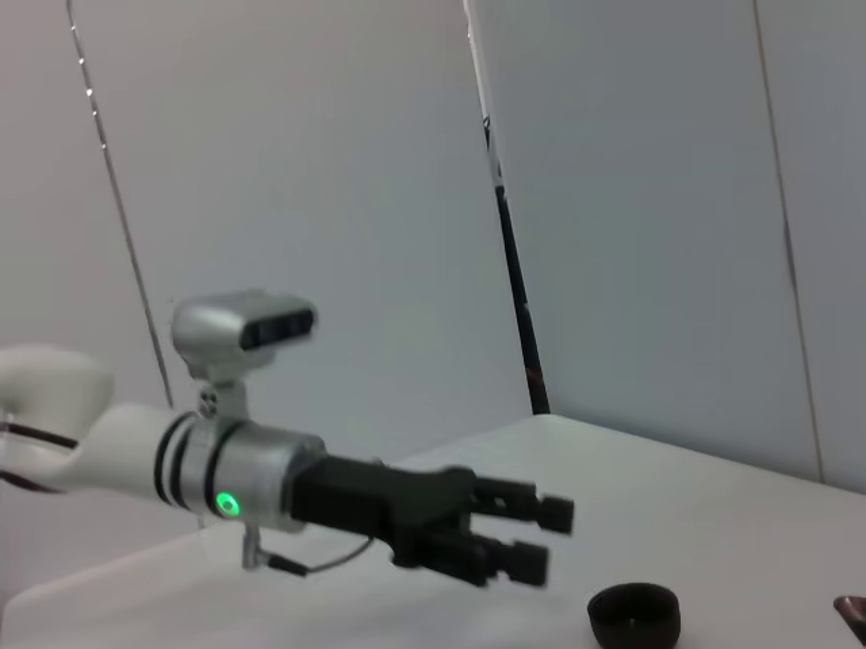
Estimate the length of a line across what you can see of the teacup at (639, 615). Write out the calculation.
Actual size ≈ 5.1 cm
Edges: (589, 615), (679, 615)
Apparent size = 679 − 589 = 90 px
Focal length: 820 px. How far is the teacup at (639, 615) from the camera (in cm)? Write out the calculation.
Distance from the camera = focal length × actual size ÷ apparent size = 820 × 5.1 ÷ 90 = 46.5 cm
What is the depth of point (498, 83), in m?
0.89
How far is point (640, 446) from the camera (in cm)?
81.3
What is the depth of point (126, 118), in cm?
76.6
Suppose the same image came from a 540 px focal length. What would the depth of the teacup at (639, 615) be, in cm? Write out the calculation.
Distance from the camera = focal length × actual size ÷ apparent size = 540 × 5.1 ÷ 90 = 30.6 cm
